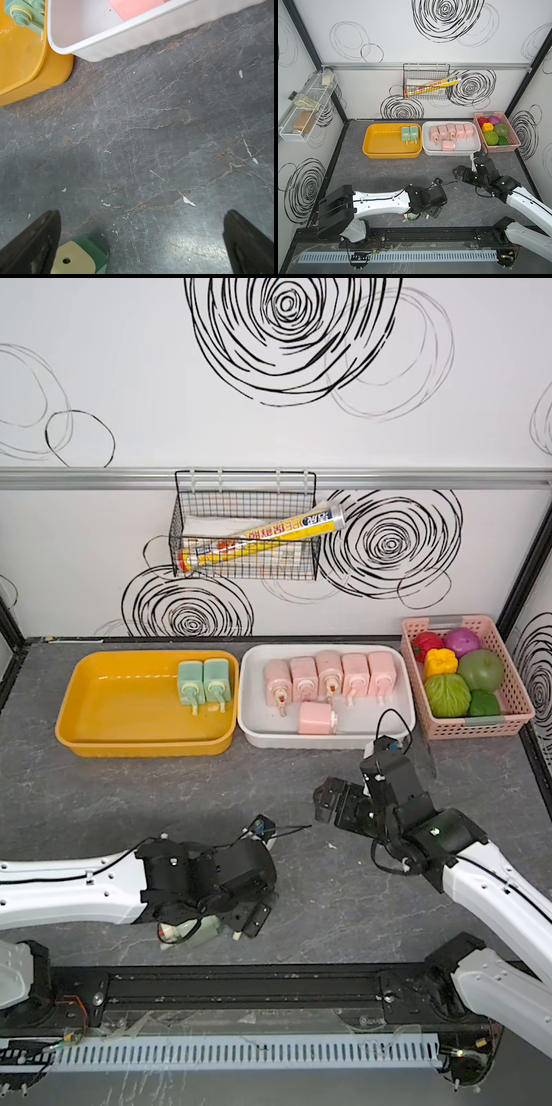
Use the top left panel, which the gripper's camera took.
Relative to my gripper, is the cream-faced sharpener @ (75, 260) on the left or the right? left
How far in front of the tool tip does the cream-faced sharpener @ (75, 260) sit along the gripper's pointing direction, ignoring sideways offset, in cm? 5 centimeters
vertical distance from gripper axis to the cream-faced sharpener @ (75, 260) (end-effector frame), in cm? 15 centimeters down
